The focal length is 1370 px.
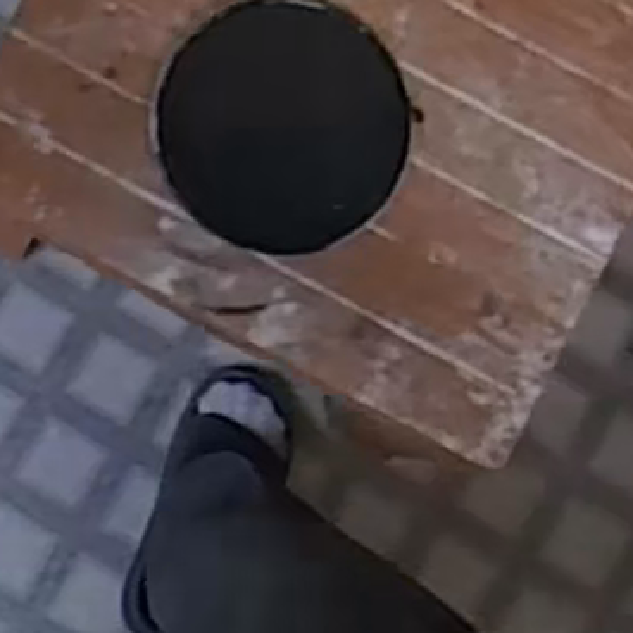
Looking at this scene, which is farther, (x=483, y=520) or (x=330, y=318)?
(x=483, y=520)

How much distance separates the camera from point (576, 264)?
972 millimetres

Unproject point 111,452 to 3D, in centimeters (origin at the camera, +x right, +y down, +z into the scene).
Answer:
(-20.7, 13.8, 137.9)

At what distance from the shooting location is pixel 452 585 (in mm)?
1407

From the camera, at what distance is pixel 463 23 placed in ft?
3.219

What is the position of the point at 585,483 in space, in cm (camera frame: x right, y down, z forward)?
(27.2, 16.9, 143.7)

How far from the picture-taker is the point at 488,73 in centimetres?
97.6

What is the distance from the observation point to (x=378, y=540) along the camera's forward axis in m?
1.407

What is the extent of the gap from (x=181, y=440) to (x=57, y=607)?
0.208 m

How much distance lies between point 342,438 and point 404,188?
49.5 centimetres

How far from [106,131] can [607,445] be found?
0.719 m

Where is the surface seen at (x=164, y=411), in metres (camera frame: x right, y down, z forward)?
(-0.153, 0.095, 1.375)

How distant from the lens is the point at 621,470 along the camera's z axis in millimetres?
1444

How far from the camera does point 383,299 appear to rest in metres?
0.973

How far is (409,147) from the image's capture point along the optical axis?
0.962 metres

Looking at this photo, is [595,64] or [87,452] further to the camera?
[87,452]

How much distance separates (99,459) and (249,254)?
0.494 metres

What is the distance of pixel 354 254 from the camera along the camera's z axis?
97.0 centimetres

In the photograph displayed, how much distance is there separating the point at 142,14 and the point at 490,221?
286mm

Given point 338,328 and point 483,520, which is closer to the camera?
point 338,328

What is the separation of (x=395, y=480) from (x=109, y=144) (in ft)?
1.949
